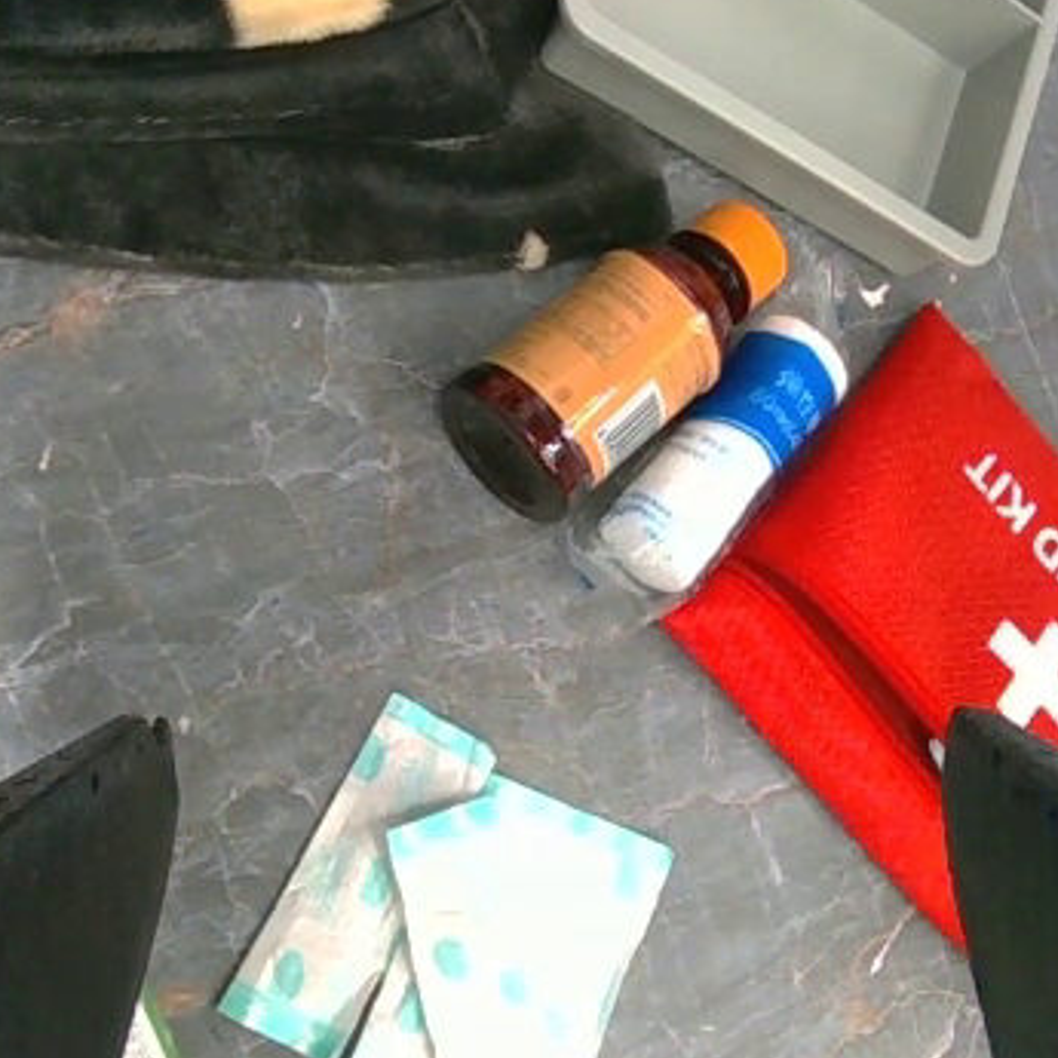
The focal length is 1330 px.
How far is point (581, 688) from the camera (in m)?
0.359
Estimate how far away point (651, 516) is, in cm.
33.7
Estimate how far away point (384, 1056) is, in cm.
32.7
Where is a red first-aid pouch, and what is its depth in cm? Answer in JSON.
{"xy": [933, 584], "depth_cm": 37.7}
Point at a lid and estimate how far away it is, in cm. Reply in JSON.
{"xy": [734, 222], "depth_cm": 35.3}
